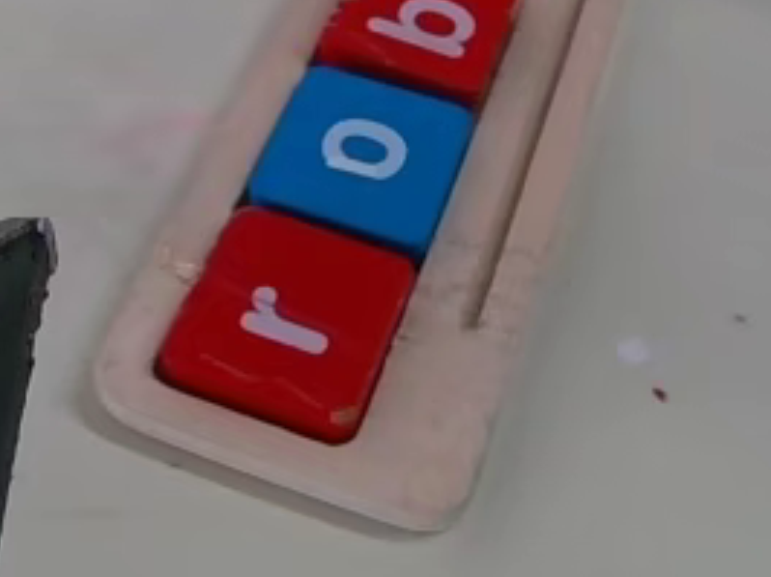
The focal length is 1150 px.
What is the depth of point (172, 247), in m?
0.18
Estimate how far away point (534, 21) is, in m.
0.22
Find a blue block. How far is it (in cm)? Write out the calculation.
Position in the image: (360, 158)
Edges: (276, 127), (449, 184)
Size in pixels = sqrt((449 - 276)^2 + (184 - 127)^2) = 182 px
True size: about 3.1 cm
Depth = focal length * true size / size in pixels = 1150 * 3.1 / 182 = 19.6 cm
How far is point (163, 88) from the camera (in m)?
0.20
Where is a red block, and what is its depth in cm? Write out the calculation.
Position in the image: (285, 329)
Edges: (196, 286), (383, 357)
Size in pixels = sqrt((383 - 196)^2 + (357 - 286)^2) = 200 px
True size: about 3.1 cm
Depth = focal length * true size / size in pixels = 1150 * 3.1 / 200 = 17.8 cm
